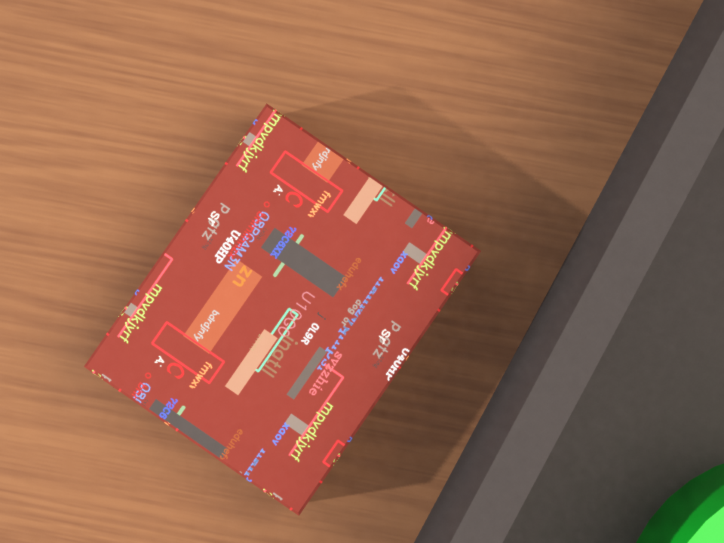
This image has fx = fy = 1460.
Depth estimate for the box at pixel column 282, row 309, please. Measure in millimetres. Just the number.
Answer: 411
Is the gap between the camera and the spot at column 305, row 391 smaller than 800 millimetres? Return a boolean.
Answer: true
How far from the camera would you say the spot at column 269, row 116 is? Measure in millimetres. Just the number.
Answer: 412
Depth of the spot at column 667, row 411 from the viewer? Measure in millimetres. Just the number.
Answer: 436
